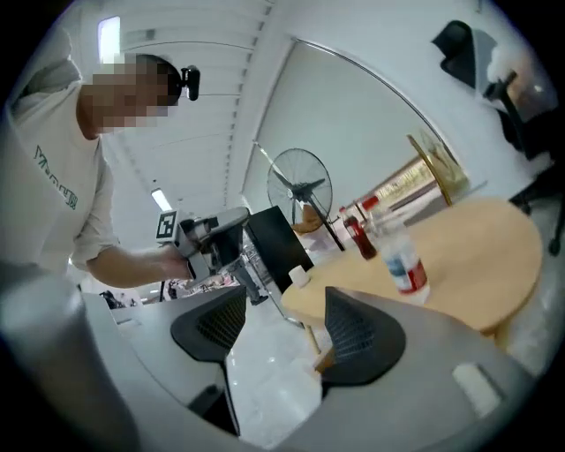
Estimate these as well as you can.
Prompt: How far from the camera would you say the point at [322, 311] is? I need it in m.
Response: 0.37 meters

Prompt: State how much farther from the camera the point at [239, 161] is than the point at [295, 238]. I need it in m.
Response: 1.40 meters

Prompt: Ranking the point at [162, 235] and the point at [213, 139] by distance from the camera, which comes out farther?
Response: the point at [213, 139]

Prompt: How far into the scene is the point at [214, 140], counting from the camera? I need it in m.
Response: 2.02 meters

Prompt: Please compute the straight-line distance between the point at [214, 140] and the point at [295, 238]. I need it in m.
Response: 2.31 meters

Prompt: So how far is the point at [260, 154] from the point at [162, 235]? I need it in m.
Response: 2.46 meters

